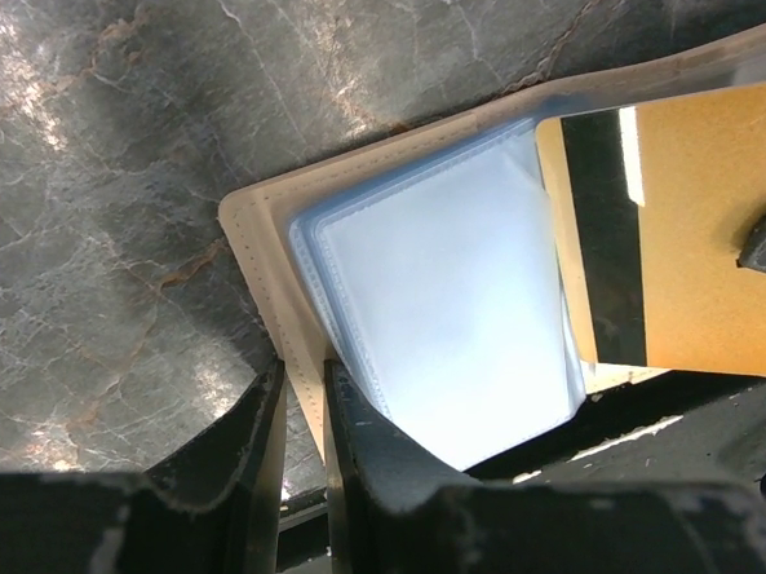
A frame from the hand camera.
### Does the extended centerline of the gripper come within 50 mm of the gold credit card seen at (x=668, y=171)? Return a boolean.
false

### How far to go forward till I'm level with the gold credit card? Report lengths in millimeters. Just the number.
13

